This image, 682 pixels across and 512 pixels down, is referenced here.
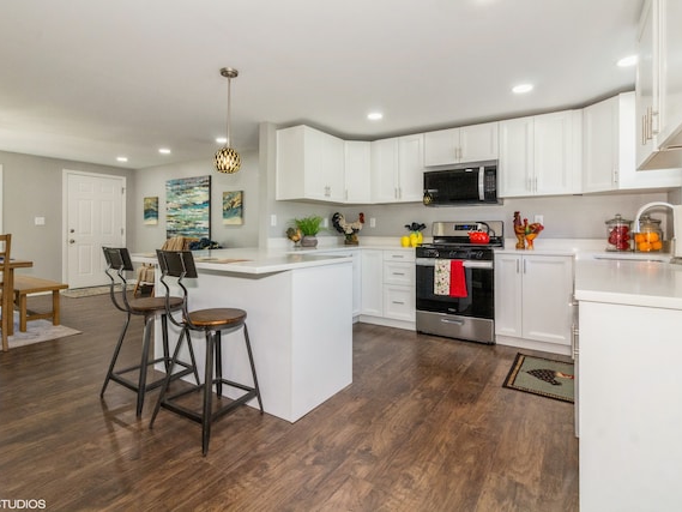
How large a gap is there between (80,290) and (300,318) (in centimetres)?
564

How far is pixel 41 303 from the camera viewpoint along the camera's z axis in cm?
514

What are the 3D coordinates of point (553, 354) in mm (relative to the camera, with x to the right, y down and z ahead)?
(1877, 871, 3353)

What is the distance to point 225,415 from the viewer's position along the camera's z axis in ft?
6.96

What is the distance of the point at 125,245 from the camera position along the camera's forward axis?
6936mm

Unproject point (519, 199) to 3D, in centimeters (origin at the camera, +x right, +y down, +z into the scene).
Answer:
(187, -59, 396)

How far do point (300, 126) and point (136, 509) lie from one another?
334 centimetres

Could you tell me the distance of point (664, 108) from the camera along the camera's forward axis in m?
1.39

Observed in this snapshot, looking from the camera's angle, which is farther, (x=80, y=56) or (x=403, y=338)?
(x=403, y=338)

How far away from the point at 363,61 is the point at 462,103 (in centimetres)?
122

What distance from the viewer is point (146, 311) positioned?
2.15 metres

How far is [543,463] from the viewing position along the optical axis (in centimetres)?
175

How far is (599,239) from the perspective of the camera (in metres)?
3.60

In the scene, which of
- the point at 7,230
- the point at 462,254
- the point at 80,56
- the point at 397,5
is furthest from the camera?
the point at 7,230

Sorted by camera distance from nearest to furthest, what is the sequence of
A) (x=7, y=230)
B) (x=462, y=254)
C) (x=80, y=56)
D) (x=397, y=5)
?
(x=397, y=5) → (x=80, y=56) → (x=462, y=254) → (x=7, y=230)

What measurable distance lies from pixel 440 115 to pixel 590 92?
48.0 inches

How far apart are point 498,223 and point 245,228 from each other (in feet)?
11.7

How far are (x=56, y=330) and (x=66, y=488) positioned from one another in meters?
2.95

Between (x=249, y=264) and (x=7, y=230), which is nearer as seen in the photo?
(x=249, y=264)

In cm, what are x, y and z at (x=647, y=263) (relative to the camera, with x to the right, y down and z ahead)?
(170, 4, 210)

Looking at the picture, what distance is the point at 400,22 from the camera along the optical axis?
6.86 ft

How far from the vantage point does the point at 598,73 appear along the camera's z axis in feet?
9.00

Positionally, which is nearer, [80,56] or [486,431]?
[486,431]
